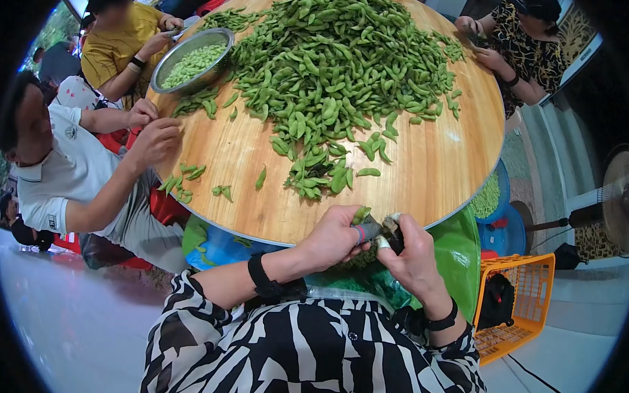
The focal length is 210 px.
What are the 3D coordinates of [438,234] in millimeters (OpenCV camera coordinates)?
(305, 92, 456)

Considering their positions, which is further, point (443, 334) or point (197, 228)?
point (197, 228)

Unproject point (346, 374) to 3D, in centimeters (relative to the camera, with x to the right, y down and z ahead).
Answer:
(3.0, 16.9, 14.9)

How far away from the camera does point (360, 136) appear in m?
0.393

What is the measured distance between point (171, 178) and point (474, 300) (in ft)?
2.440

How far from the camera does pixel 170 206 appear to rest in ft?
2.474

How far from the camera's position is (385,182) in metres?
0.373

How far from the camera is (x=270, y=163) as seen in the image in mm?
387

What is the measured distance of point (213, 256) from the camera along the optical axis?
0.460 m

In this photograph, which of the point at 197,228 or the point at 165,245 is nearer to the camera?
the point at 197,228

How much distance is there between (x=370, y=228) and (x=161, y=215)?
0.835m

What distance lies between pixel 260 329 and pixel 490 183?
1.032m

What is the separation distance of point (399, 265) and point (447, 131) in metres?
0.328

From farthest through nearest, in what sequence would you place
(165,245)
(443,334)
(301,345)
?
(165,245) > (443,334) > (301,345)

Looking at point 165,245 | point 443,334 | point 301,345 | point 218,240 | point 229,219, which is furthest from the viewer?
point 165,245

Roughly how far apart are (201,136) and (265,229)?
256 millimetres

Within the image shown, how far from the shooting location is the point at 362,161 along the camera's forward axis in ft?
1.255

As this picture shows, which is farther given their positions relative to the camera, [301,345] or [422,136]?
[422,136]

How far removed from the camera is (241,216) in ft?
1.206

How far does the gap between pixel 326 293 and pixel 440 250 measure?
0.992 ft

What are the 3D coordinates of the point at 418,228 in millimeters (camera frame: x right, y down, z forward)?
(136, 41, 254)

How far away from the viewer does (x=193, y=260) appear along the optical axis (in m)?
0.441

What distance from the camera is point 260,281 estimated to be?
26.2cm
